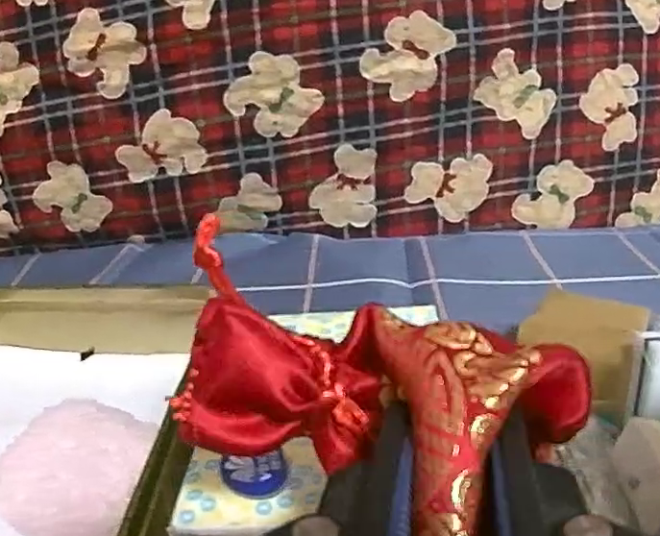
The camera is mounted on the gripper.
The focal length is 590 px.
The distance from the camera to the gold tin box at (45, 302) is 322 mm.
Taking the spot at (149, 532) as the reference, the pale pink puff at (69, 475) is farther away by 37 mm.
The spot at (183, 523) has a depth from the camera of 159 mm.
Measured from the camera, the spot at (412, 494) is 94 mm away.
